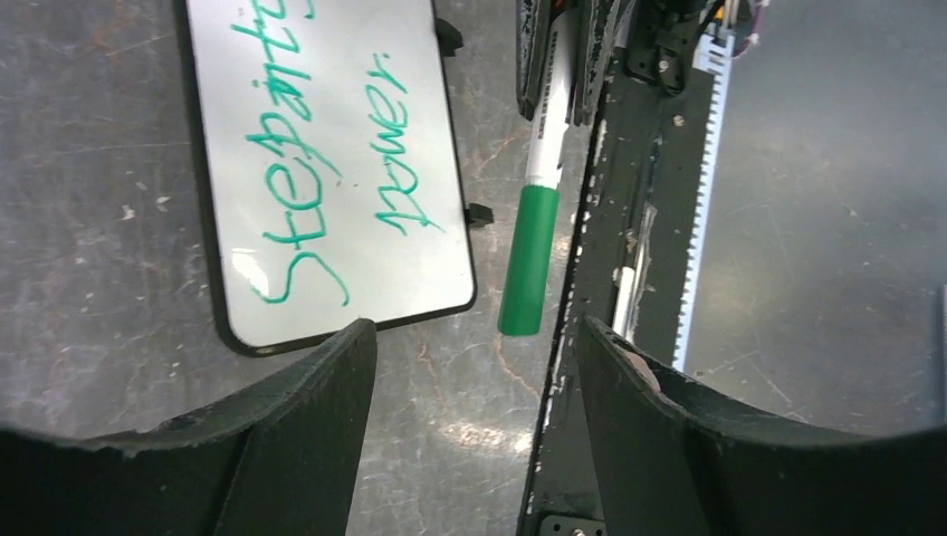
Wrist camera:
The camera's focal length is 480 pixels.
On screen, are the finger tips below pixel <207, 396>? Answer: No.
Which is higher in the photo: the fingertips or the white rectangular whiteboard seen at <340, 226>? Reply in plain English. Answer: In the photo, the white rectangular whiteboard seen at <340, 226> appears higher than the fingertips.
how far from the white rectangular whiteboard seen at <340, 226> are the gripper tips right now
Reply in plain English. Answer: The white rectangular whiteboard is 16 cm away.
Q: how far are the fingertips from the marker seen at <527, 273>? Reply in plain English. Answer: Around 3 cm, I'd say.
